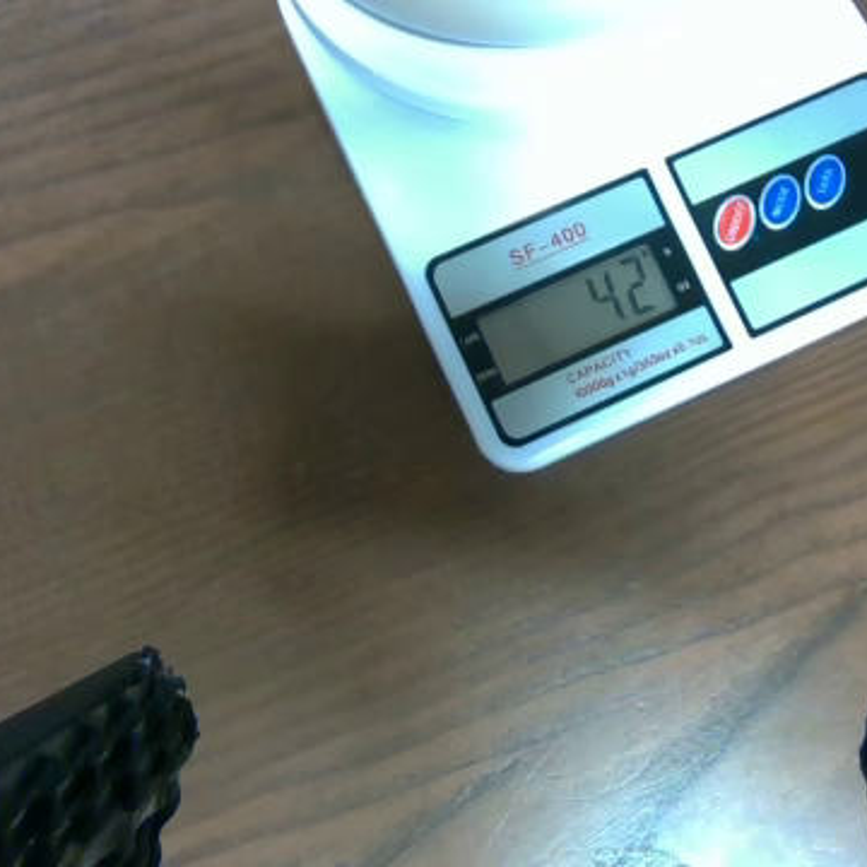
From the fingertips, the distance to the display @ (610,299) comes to 138 millimeters.
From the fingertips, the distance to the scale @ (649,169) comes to 164 millimeters.
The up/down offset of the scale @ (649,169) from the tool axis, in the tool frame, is 43 millimeters up.
